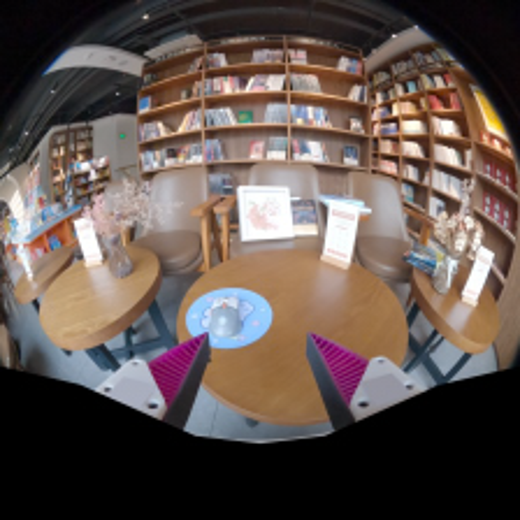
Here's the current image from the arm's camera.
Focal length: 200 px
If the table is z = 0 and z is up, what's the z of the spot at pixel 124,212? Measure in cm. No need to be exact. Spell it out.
Twenty-two centimetres.
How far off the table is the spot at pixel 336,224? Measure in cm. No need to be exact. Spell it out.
Fourteen centimetres.
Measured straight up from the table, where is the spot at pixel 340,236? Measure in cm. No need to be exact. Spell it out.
Ten centimetres.
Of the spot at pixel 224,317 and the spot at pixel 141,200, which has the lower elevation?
The spot at pixel 224,317.
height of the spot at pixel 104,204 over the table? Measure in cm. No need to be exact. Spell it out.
Twenty-six centimetres.
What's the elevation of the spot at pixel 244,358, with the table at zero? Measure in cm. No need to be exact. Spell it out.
Zero centimetres.
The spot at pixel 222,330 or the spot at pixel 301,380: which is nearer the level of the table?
The spot at pixel 301,380.
